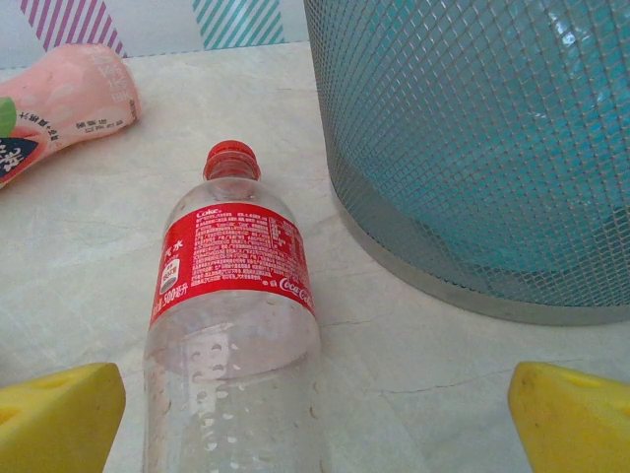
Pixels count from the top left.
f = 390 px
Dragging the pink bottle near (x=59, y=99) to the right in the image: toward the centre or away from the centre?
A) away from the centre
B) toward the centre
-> B) toward the centre
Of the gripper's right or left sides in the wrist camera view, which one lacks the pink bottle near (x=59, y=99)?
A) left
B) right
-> B) right
